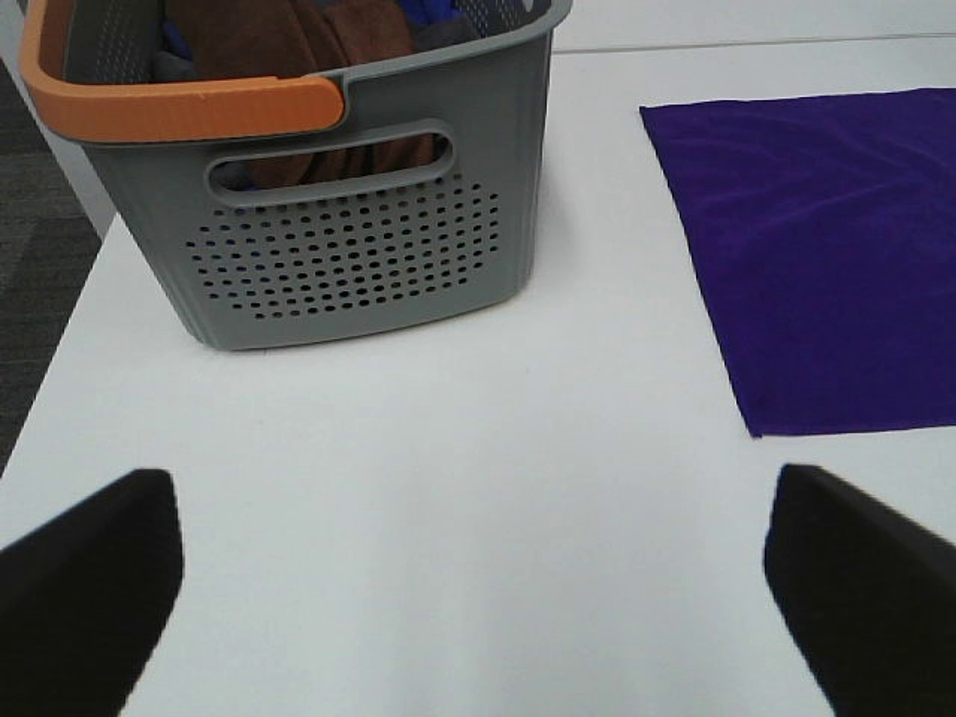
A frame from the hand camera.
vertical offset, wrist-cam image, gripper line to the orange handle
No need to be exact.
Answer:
up 49 millimetres
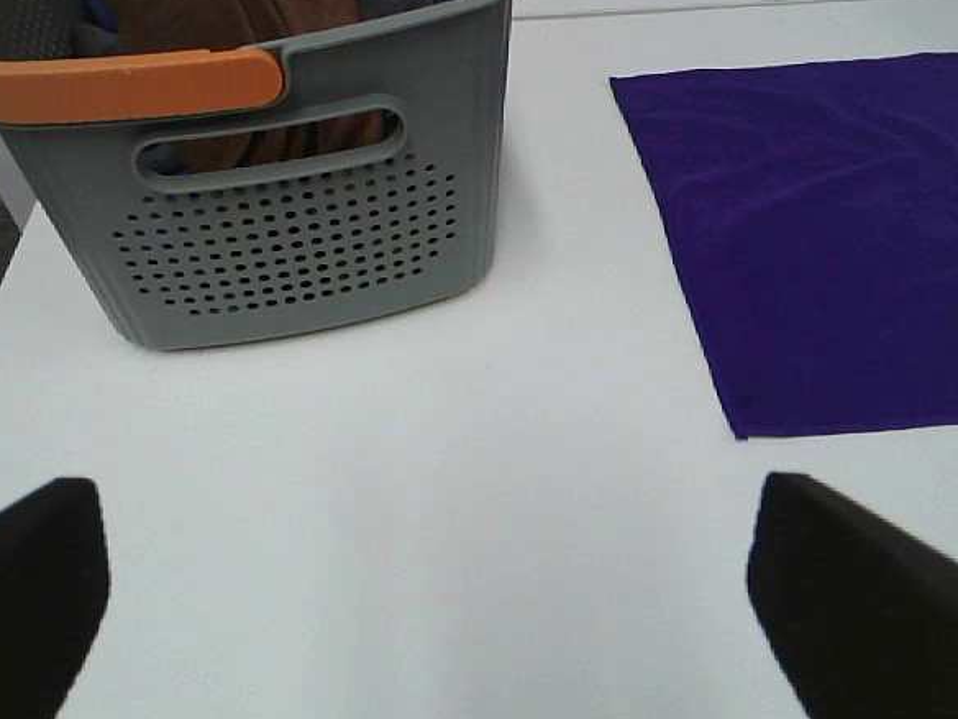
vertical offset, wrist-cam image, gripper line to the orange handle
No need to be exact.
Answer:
up 48 millimetres
